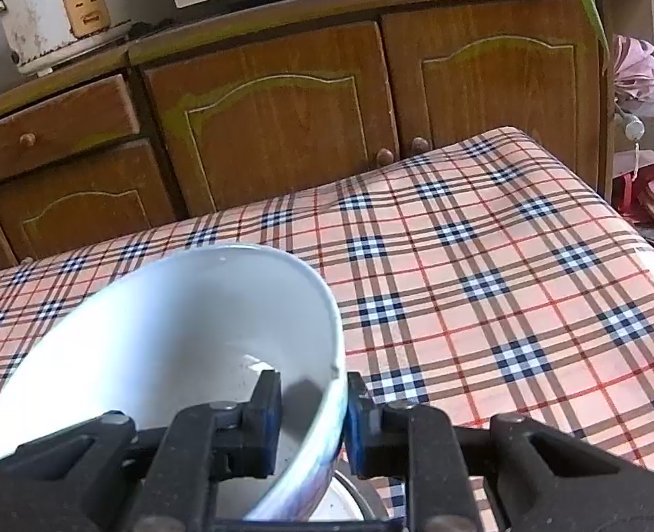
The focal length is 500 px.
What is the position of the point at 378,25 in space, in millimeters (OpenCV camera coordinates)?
(79, -350, 671)

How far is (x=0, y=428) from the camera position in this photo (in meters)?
0.127

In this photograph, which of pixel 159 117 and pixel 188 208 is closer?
pixel 159 117

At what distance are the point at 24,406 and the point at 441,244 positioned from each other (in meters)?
0.448

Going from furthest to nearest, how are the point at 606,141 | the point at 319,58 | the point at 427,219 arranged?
the point at 606,141 → the point at 319,58 → the point at 427,219

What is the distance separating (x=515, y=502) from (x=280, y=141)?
740 millimetres

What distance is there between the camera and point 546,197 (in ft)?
1.768

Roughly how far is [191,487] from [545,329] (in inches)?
14.97

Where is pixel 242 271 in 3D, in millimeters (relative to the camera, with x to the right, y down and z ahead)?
(-27, 2, 159)

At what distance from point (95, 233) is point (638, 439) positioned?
0.871 m

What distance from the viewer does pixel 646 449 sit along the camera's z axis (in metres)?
0.272

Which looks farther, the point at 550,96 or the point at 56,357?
the point at 550,96

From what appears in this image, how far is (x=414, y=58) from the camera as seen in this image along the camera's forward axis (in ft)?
2.296

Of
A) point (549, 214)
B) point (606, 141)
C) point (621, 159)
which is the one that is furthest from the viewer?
point (621, 159)

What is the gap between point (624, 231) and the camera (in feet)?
1.500

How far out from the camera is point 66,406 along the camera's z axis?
0.150m

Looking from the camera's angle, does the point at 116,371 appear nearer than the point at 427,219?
Yes

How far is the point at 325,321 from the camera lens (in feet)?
0.414

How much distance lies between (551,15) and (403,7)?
0.239 m

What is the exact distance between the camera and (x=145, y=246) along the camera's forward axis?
63.8 centimetres

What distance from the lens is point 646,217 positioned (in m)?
0.991

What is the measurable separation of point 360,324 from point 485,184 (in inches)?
11.04

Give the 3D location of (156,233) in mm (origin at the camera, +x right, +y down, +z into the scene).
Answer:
(-236, -46, 666)
